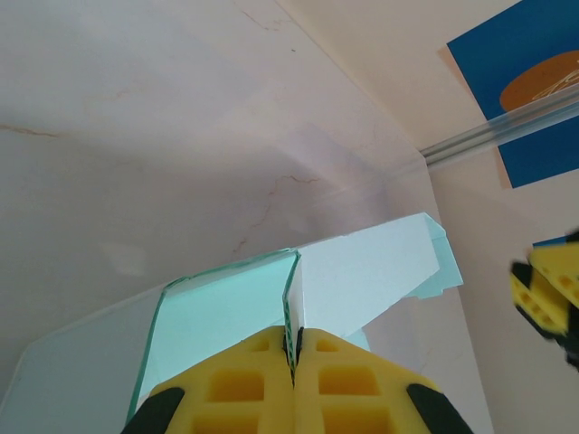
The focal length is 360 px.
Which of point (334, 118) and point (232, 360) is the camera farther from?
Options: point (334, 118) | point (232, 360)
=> point (334, 118)
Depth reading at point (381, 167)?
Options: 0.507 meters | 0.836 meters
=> 0.507 meters
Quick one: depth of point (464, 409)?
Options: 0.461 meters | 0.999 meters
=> 0.461 meters
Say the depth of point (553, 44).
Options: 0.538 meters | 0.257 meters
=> 0.538 meters
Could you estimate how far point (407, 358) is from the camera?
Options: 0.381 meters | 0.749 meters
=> 0.381 meters
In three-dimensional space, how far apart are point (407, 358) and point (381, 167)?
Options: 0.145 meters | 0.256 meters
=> 0.256 meters
